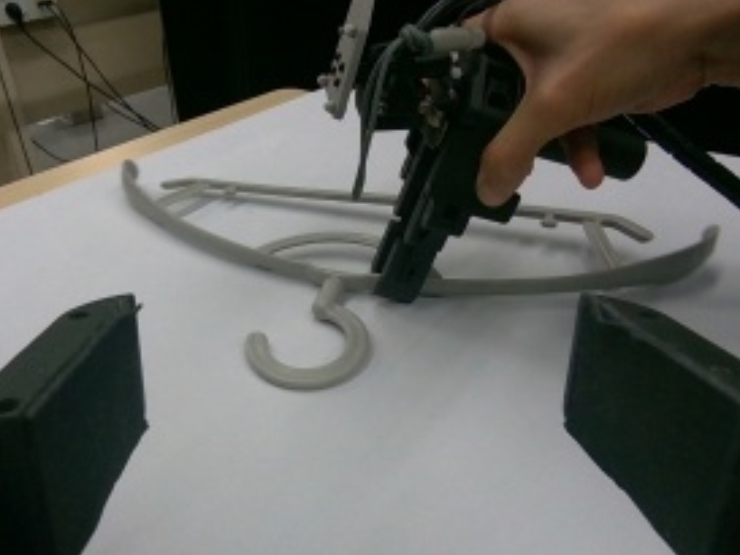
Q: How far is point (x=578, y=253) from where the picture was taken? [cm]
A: 39.4
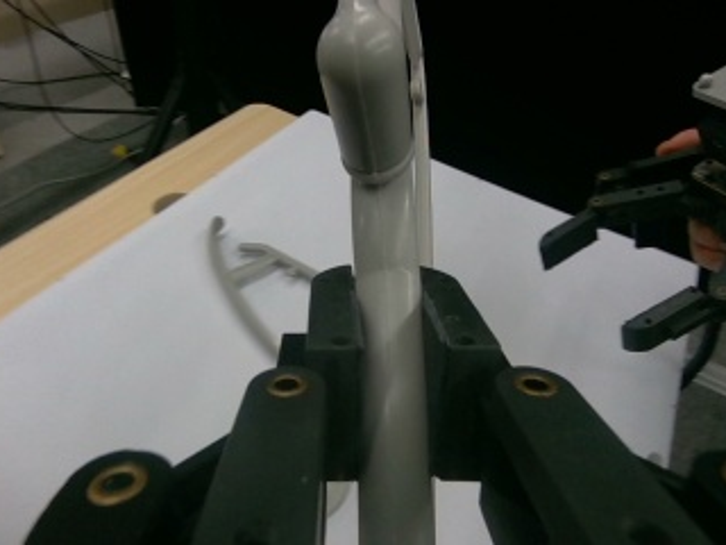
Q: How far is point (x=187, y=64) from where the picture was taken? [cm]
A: 131.2
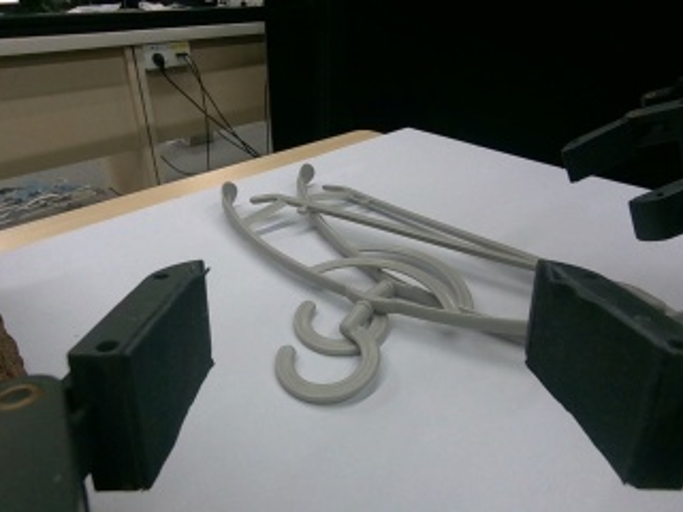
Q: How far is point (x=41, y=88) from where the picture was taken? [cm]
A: 132.8
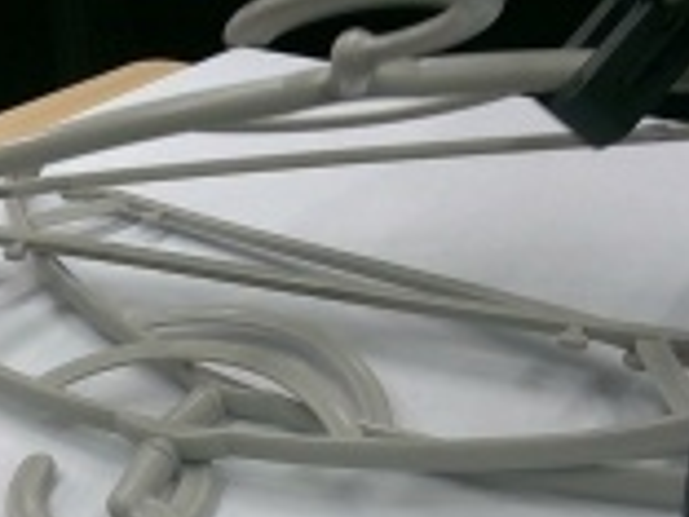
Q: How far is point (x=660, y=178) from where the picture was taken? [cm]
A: 51.0
